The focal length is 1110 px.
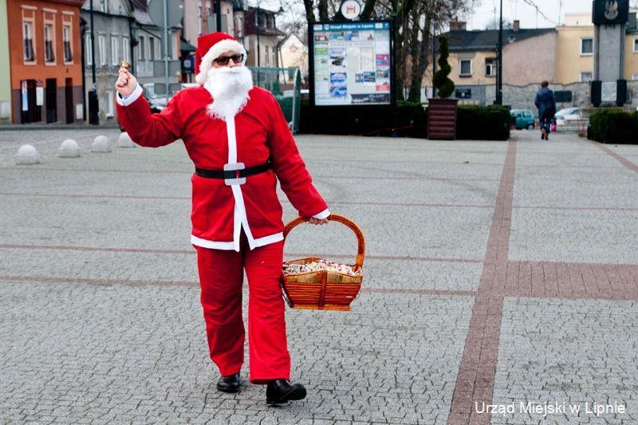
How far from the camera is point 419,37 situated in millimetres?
43000

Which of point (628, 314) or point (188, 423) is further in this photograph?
point (628, 314)

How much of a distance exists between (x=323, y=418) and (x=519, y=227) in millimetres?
6417

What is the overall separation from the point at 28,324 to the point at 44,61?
4598 centimetres

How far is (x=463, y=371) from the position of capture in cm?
550

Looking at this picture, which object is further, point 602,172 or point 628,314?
point 602,172

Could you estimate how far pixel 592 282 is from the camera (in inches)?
310

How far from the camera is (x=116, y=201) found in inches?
505

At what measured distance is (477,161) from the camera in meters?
19.9

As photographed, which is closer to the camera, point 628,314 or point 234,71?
point 234,71

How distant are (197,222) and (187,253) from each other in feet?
13.8

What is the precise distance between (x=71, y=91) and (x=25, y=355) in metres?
49.6

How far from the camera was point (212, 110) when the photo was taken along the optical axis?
16.1 ft

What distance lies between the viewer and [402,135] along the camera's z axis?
1165 inches

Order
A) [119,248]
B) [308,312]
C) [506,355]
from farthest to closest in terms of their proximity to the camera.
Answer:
[119,248] > [308,312] > [506,355]

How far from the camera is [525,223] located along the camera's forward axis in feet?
36.5

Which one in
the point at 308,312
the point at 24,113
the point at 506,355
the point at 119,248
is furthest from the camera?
the point at 24,113

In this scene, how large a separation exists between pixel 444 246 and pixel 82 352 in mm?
4407

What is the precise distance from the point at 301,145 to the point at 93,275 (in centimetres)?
1647

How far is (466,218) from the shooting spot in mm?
11602

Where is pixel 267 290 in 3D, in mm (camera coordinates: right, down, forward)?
(-228, 347, 4902)

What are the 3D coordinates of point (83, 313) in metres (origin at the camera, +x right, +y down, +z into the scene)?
(-1.45, 0.62, 6.81)

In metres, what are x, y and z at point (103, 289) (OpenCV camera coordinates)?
(-1.48, 0.53, 7.61)
